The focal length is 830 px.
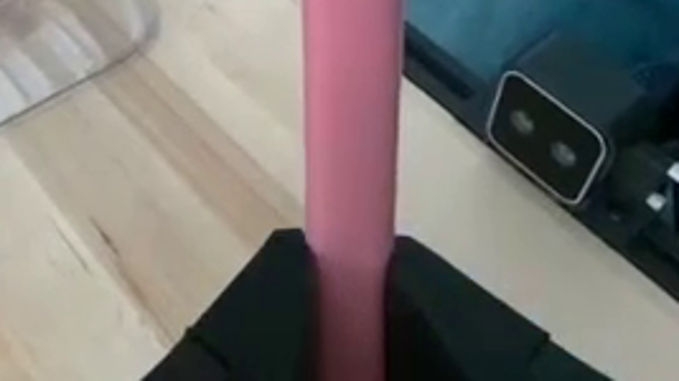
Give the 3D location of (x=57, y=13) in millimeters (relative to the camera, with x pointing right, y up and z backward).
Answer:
(-108, 67, -302)

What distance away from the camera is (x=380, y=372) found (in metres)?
0.098

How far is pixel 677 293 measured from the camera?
0.967ft

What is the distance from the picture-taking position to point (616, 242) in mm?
303

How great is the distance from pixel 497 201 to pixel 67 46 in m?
0.178

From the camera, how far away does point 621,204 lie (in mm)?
291

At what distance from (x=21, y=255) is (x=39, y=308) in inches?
0.94

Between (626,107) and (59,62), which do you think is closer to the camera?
(626,107)

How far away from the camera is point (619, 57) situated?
571mm

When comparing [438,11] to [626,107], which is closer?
[626,107]

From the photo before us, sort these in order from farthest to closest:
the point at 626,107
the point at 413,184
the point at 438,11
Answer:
1. the point at 438,11
2. the point at 413,184
3. the point at 626,107

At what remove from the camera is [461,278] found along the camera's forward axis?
94mm

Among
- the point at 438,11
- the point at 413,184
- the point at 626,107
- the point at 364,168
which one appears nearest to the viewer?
the point at 364,168

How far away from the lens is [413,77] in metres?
0.340

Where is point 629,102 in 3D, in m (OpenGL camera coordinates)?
(0.091, 0.028, -0.267)

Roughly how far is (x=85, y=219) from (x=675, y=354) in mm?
215

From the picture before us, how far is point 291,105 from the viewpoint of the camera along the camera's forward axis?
0.336m

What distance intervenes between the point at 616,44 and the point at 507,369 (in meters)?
0.537

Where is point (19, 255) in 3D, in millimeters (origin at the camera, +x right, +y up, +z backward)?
(-124, -25, -310)

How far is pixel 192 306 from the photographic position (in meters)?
0.299

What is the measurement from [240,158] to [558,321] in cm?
13.1

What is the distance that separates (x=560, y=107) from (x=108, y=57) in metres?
0.187

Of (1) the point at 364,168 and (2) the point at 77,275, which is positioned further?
(2) the point at 77,275
